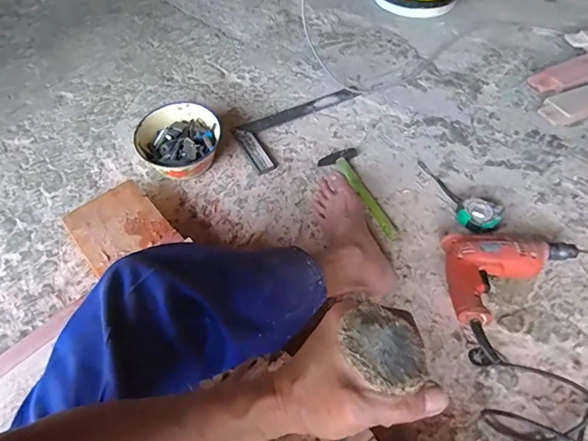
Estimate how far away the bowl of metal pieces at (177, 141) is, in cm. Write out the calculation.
Edges: (133, 139), (220, 139)
Physical size ≈ 19.5 cm
Size in pixels = 220 − 133 = 87 px
Focal length ≈ 410 px
Depth = focal length × physical size / size in pixels = 410 × 19.5 / 87 = 91.9 cm
